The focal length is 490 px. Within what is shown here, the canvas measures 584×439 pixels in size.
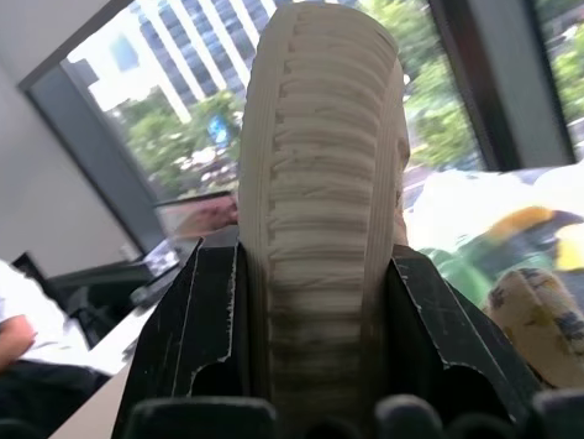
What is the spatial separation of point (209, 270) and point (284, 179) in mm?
18

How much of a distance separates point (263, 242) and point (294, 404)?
2.5cm

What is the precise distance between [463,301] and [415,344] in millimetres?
10

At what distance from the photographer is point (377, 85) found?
8.2 cm

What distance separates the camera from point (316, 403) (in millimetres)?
74

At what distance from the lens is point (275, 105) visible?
78 millimetres

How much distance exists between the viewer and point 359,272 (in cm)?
7.3

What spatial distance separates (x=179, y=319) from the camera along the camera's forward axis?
0.063 m

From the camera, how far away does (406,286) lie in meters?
0.072

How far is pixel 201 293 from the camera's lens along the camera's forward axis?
67 millimetres

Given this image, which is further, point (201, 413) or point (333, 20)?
point (333, 20)

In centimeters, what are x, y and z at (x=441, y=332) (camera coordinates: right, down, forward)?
(1.9, 1.5, 6.4)

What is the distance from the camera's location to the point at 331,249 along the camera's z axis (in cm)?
7.3

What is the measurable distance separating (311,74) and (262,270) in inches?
1.27

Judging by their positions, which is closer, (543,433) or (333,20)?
(543,433)

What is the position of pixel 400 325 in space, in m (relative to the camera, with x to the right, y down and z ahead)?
(0.016, 0.016, 0.072)

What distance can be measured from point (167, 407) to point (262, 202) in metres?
0.032

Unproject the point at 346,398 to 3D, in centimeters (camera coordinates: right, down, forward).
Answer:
(0.8, 2.7, 7.4)

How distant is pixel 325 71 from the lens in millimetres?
79
